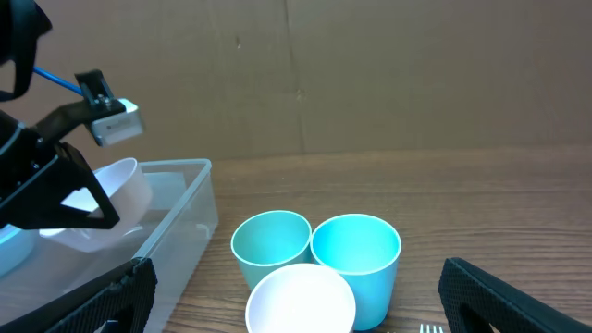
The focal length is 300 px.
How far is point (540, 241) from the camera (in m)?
0.339
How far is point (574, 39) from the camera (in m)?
0.468
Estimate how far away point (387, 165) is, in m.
0.555
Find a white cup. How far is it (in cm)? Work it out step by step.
Location: (301, 301)
Endpoints: (249, 298), (353, 298)
Span in the image = 353 - 249 = 104 px
True span ≈ 7.4 cm
Distance from the camera = focal length * true span / span in the image = 300 * 7.4 / 104 = 21.3 cm
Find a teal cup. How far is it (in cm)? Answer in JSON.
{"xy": [356, 244], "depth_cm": 29.6}
